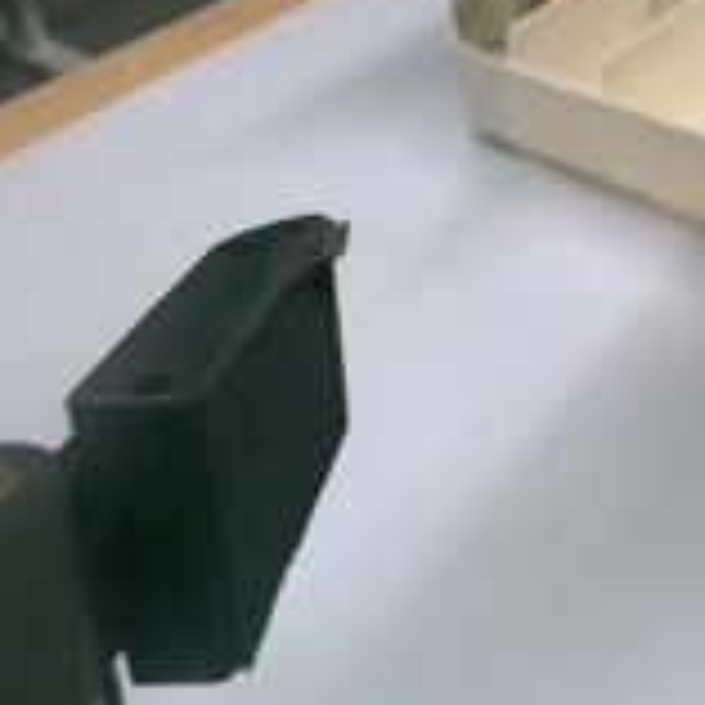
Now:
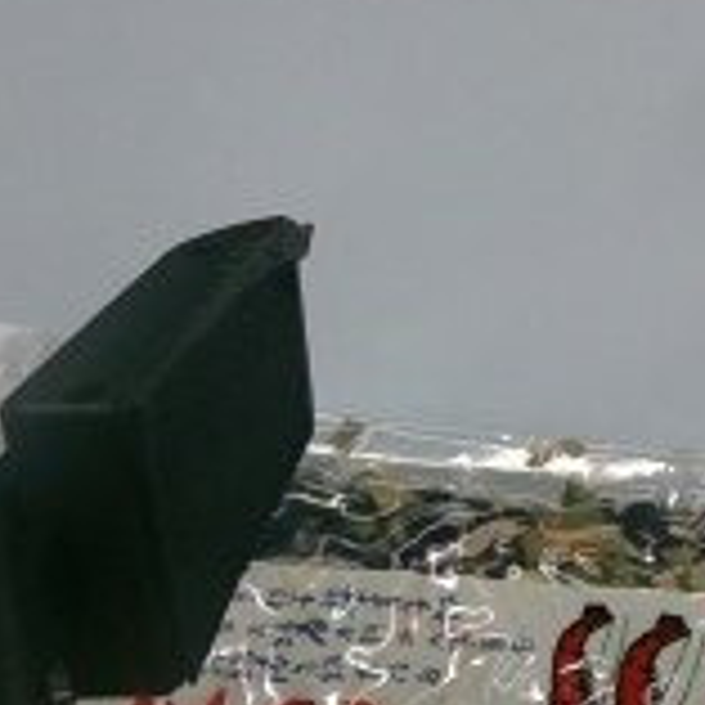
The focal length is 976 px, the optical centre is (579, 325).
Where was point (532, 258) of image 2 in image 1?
hidden
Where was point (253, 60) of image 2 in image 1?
out of view
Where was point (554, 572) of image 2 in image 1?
out of view
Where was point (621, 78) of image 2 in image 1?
hidden
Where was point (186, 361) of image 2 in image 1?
on the gripper
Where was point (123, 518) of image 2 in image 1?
on the gripper
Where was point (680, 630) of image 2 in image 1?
out of view
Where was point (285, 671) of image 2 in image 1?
out of view
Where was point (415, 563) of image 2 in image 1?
out of view
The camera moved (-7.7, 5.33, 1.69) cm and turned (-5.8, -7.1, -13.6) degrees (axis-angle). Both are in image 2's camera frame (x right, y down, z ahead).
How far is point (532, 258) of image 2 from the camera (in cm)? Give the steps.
Match in image 1: hidden, so can't triangulate
Depth by eye ≈ 27.5 cm
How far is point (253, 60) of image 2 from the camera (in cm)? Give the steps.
Match in image 1: out of view, so can't triangulate
Depth by eye ≈ 31.9 cm
